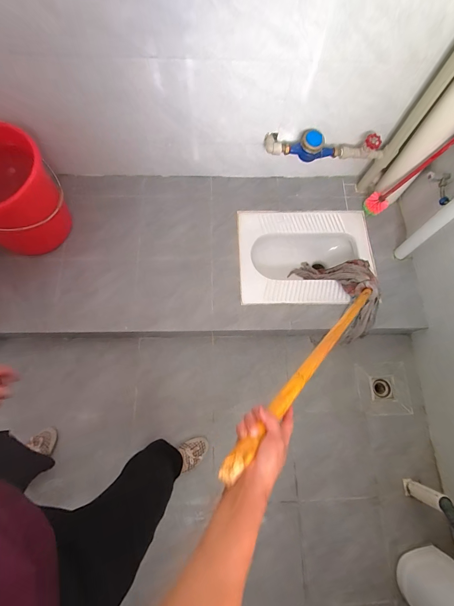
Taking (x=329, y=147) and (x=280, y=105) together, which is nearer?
(x=280, y=105)

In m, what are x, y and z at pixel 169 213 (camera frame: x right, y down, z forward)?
(-0.255, -0.397, 1.283)

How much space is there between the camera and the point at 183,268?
1.216 metres

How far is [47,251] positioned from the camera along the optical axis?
1.218 m

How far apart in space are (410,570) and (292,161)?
5.307ft

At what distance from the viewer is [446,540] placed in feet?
3.326

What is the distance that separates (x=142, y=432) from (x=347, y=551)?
0.872 metres

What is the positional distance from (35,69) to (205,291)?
2.910ft

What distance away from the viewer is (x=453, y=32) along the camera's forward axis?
81.0cm

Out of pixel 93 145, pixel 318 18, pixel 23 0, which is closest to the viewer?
pixel 23 0

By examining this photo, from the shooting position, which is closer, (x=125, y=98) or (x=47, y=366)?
(x=125, y=98)

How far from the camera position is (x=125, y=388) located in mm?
1190

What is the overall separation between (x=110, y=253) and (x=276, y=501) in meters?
1.173

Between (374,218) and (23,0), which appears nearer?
(23,0)

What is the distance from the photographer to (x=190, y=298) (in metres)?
1.158

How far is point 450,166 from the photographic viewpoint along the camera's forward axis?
3.312 feet

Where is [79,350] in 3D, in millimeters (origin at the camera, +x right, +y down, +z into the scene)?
(-624, 201, 1229)

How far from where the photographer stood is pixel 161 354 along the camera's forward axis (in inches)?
48.48

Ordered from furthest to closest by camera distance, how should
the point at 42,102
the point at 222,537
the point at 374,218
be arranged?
1. the point at 374,218
2. the point at 42,102
3. the point at 222,537

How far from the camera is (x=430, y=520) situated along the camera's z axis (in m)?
1.035

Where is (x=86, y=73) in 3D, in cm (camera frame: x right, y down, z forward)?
(-44.2, -72.1, 91.3)

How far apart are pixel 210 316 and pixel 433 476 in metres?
1.046

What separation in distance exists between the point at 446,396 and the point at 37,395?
155.3 centimetres
